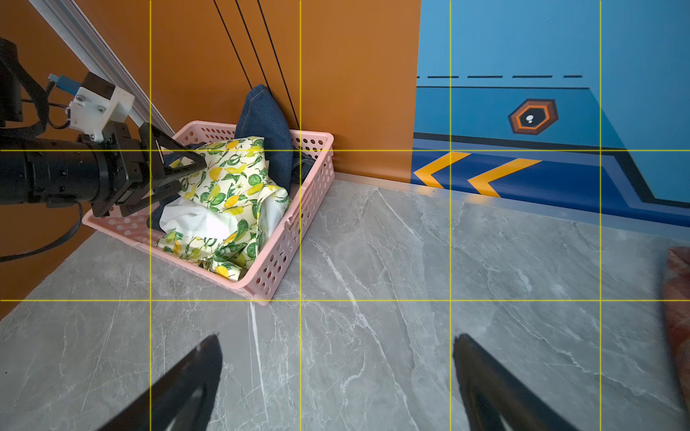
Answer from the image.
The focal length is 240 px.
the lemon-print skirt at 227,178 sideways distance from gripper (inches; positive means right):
-6
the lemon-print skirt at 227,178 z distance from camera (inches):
14
